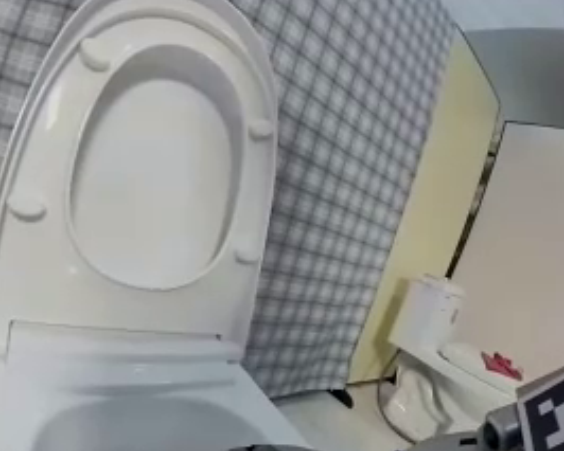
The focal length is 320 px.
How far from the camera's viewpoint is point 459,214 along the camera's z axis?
5.380 ft

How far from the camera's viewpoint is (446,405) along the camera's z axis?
1.15m

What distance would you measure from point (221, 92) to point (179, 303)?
0.31 meters

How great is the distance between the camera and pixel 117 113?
0.39 meters

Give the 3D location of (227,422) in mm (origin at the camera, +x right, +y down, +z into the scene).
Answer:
(-64, 251, 355)

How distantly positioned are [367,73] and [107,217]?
35.21 inches

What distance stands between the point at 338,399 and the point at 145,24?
1470 millimetres

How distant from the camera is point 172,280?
1.359 feet

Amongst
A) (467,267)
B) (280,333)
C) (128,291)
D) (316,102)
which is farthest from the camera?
(467,267)

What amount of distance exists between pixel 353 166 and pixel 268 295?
480 mm

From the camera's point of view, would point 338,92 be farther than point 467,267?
No

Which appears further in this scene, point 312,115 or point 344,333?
point 344,333

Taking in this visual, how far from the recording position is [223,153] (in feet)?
1.59

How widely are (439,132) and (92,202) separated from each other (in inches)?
54.50

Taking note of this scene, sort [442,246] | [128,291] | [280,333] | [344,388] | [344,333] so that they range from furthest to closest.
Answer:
[442,246] > [344,388] > [344,333] > [280,333] > [128,291]

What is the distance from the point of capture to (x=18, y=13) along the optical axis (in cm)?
41.7

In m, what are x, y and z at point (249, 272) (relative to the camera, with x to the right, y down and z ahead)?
(-0.050, 0.072, 0.491)

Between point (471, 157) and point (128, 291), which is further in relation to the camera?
point (471, 157)

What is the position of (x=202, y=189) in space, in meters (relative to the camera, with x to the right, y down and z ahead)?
(-0.116, -0.055, 0.464)

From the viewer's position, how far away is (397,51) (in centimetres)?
104.5

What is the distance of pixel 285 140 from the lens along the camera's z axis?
823 mm

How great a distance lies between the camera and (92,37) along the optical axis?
0.32 m

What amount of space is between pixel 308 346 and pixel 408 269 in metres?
0.63
